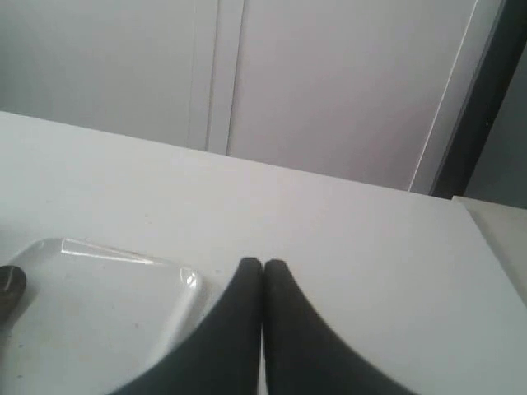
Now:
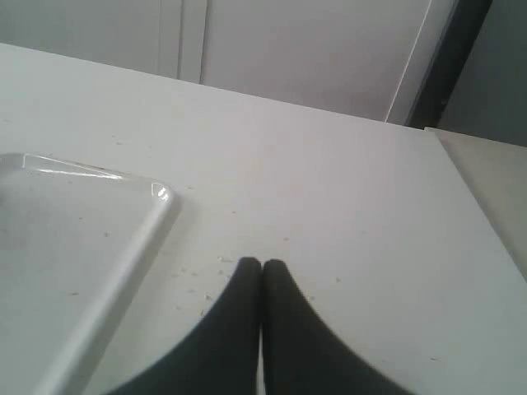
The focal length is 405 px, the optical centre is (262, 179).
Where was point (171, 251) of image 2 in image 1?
hidden
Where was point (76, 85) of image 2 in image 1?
[112, 162]
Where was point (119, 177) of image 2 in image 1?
[150, 262]
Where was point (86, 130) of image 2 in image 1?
[120, 210]
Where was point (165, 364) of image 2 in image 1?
on the gripper
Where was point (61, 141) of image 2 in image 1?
[96, 222]
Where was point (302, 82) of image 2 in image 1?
[326, 149]
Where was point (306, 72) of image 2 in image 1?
[330, 139]
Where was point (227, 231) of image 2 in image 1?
hidden
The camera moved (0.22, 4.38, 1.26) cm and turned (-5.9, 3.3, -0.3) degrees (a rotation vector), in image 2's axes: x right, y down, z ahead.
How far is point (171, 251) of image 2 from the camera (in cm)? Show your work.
In image 1: hidden, so can't triangulate
Estimated depth ~ 34.8 cm
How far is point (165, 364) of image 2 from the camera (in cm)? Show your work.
In image 1: it moves with the camera, so can't triangulate
Estimated depth ~ 6.8 cm
